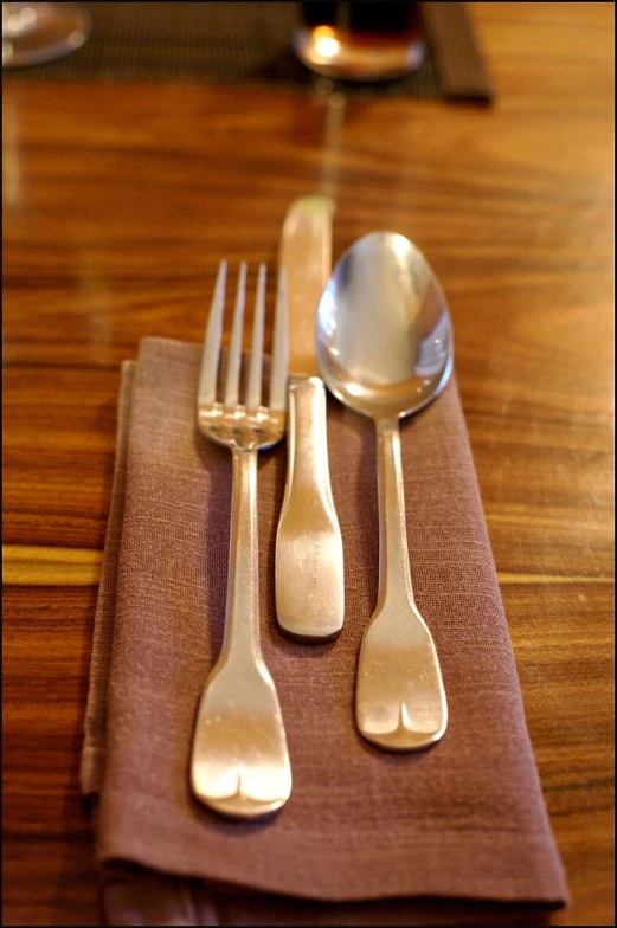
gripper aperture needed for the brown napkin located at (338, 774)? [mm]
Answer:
Roughly 114 mm.
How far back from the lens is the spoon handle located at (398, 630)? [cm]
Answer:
The camera is 34.9 cm from the spoon handle located at (398, 630).
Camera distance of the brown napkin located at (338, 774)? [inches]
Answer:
Close to 12.8 in.
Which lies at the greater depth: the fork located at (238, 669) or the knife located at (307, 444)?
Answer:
I'd go with the knife.
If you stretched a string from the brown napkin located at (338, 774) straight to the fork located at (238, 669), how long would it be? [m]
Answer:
The distance is about 0.036 m.
